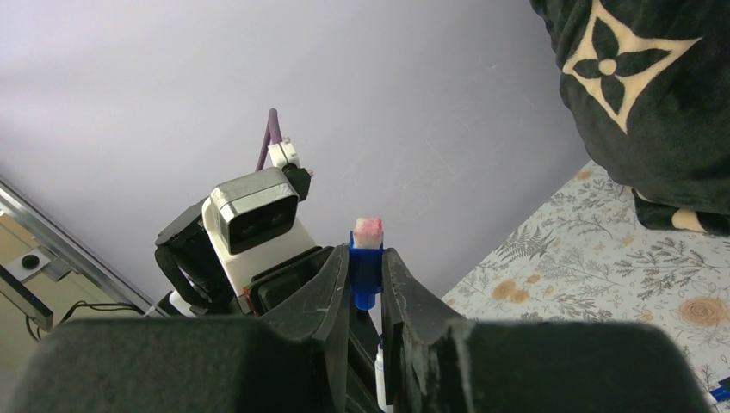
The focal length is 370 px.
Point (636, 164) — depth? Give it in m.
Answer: That's 0.460 m.
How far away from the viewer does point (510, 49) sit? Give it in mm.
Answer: I'd say 747 mm.
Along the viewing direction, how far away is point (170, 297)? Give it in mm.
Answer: Somewhere near 465 mm.
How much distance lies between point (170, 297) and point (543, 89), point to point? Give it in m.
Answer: It comes to 0.777 m.
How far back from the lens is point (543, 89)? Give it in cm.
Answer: It's about 77.2 cm away.
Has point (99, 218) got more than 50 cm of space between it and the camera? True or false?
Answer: true
